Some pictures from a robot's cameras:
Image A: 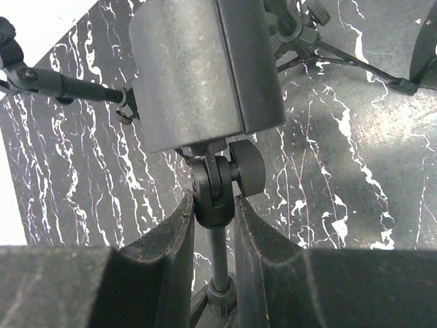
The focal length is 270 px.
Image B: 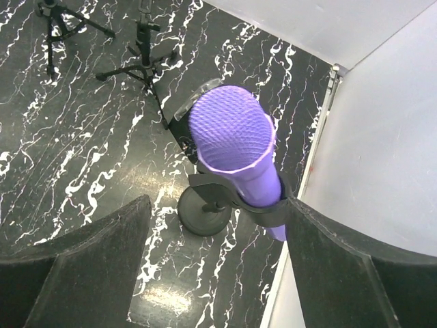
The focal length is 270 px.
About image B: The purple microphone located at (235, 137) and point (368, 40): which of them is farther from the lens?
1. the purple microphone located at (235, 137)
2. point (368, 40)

2

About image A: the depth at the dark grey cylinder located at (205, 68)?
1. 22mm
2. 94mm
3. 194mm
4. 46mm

2

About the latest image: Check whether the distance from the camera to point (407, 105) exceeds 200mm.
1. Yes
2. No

1

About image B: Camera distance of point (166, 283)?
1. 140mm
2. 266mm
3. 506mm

3

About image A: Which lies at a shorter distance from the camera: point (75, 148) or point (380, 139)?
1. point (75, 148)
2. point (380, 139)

2

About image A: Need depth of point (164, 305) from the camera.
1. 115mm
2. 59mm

2

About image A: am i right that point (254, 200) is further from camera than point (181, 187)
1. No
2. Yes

1

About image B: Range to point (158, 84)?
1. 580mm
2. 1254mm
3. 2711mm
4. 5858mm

1

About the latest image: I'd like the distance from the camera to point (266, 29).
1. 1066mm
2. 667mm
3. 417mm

2

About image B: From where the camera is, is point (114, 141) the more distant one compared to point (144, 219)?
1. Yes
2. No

1

